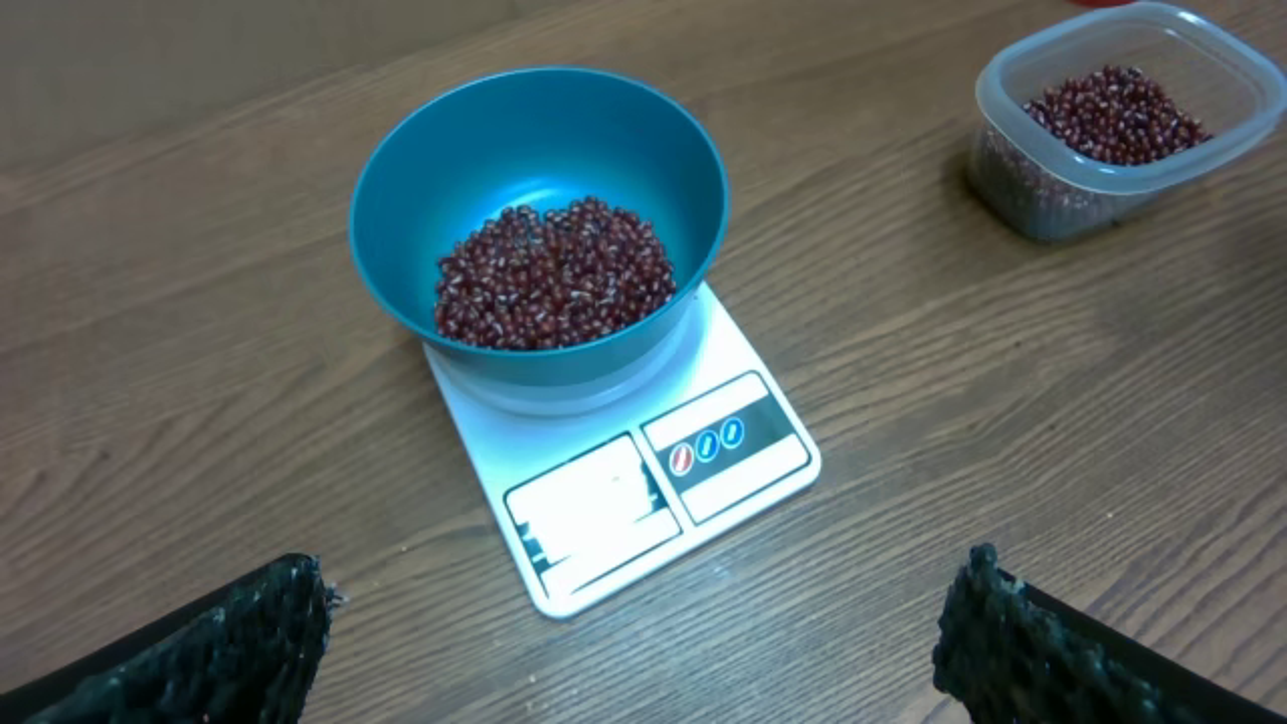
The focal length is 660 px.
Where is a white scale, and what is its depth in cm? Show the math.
Pixel: (632, 461)
Opposite edges: (483, 488), (758, 360)
Apparent size = √((758 - 483)² + (488 - 360)²) = 303 px
Real size ≈ 15.1 cm
Depth = focal length × real size / apparent size = 660 × 15.1 / 303 = 32.9 cm
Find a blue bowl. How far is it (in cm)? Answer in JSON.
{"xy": [543, 137], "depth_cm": 35.3}
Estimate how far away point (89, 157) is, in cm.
45.5
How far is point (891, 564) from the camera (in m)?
0.31
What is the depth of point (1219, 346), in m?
0.36
